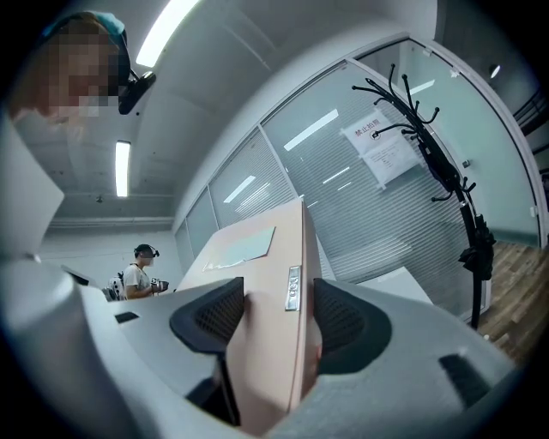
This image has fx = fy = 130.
> At what distance from the camera does the spot at pixel x=238, y=259 appear?
Approximately 13.1 centimeters.
> The spot at pixel x=257, y=234 vs the spot at pixel x=260, y=201: is the first one farther from the camera? Write 1 for yes and 0 for no.
0
> Which one is deeper in the image, the spot at pixel x=370, y=153 or the spot at pixel x=245, y=129?
The spot at pixel x=245, y=129.
> The spot at pixel x=204, y=224 vs the spot at pixel x=310, y=191: is the first one farther from the camera? Write 1 for yes and 0 for no.
1
> Using depth, how far is the spot at pixel x=204, y=224 from the spot at pixel x=238, y=259?
Approximately 187.0 centimeters.
> Between the spot at pixel x=310, y=191 and the spot at pixel x=245, y=129, what's the distance?
Approximately 102.6 centimeters.
